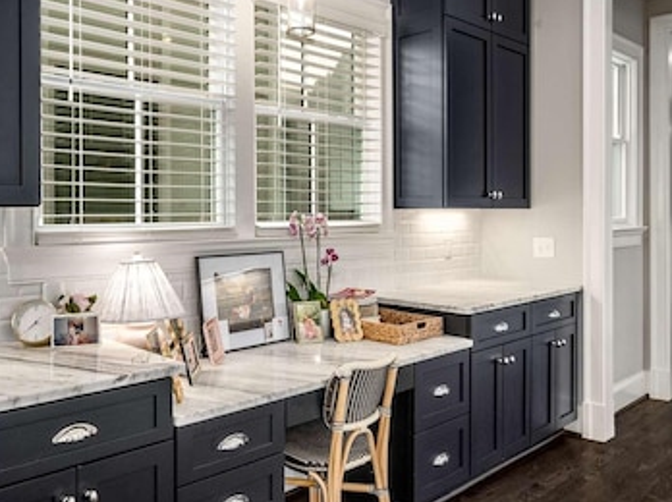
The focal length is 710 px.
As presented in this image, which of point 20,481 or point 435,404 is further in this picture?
point 435,404

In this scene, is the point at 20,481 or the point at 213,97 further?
the point at 213,97

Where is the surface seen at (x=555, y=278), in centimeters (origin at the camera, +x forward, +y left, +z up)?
(454, -132, -17)

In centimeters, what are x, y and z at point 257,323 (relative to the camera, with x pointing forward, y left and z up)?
(313, 35, -32)

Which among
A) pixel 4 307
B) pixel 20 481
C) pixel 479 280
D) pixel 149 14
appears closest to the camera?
pixel 20 481

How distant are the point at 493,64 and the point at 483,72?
112mm

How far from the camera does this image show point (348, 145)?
151 inches

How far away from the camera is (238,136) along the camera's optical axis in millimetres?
3095

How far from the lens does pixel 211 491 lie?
2195 mm

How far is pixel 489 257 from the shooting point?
4810 millimetres

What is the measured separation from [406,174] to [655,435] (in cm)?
229

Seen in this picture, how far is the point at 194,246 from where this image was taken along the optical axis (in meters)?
2.93

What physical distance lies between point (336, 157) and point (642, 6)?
3012 mm

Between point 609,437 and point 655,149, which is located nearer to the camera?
point 609,437

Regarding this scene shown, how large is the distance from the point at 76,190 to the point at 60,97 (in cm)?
34

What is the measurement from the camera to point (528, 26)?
4.57 meters

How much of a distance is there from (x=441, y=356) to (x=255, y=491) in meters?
1.19

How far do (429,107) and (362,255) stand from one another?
89 centimetres

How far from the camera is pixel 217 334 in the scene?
2766mm

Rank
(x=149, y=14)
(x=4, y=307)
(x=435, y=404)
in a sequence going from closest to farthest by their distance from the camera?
(x=4, y=307)
(x=149, y=14)
(x=435, y=404)

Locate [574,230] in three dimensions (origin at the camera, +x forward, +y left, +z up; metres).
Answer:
(4.44, -1.41, 0.13)

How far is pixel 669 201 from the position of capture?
5.38m

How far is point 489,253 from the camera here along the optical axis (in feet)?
15.8
